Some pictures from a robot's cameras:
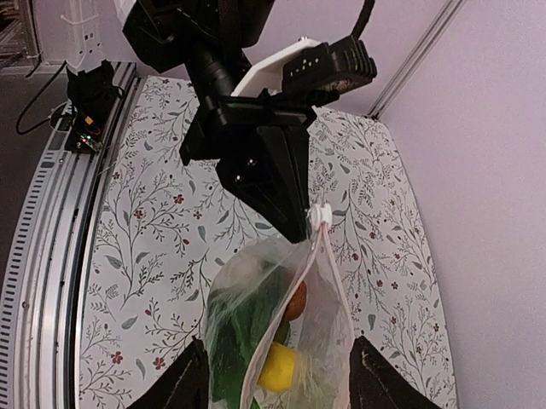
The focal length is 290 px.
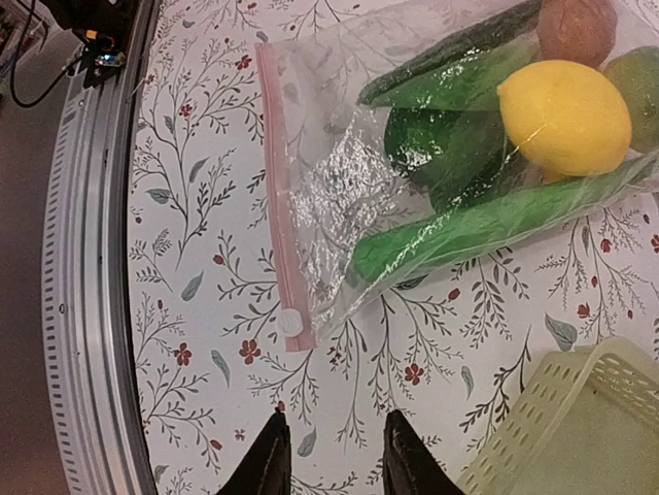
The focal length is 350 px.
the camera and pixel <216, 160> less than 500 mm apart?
Yes.
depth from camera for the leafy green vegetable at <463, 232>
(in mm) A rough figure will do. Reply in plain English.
In this image, the depth of the leafy green vegetable at <463, 232> is roughly 188 mm.
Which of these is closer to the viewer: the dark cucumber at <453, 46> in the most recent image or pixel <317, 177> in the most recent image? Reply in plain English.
For the dark cucumber at <453, 46> in the most recent image versus pixel <317, 177> in the most recent image, closer to the camera is the dark cucumber at <453, 46> in the most recent image.
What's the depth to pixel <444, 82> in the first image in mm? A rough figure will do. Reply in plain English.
The range from the camera to pixel <444, 82> in the first image is 609 mm.
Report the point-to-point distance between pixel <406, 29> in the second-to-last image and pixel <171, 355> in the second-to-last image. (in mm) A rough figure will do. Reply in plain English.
The estimated distance from pixel <171, 355> in the second-to-last image to pixel <406, 29> in the second-to-last image is 886 mm.
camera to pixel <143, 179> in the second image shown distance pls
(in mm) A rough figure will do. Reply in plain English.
Pixel <143, 179> in the second image shown has a depth from the camera of 313 mm.
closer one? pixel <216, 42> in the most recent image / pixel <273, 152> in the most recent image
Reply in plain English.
In the comparison between pixel <216, 42> in the most recent image and pixel <273, 152> in the most recent image, the closer to the camera is pixel <273, 152> in the most recent image.
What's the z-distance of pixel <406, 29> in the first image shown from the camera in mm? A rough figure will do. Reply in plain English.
The camera is separated from pixel <406, 29> in the first image shown by 624 mm.
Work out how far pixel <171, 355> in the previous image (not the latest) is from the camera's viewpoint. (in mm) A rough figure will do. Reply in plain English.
The camera sees pixel <171, 355> in the previous image (not the latest) at a depth of 363 mm.
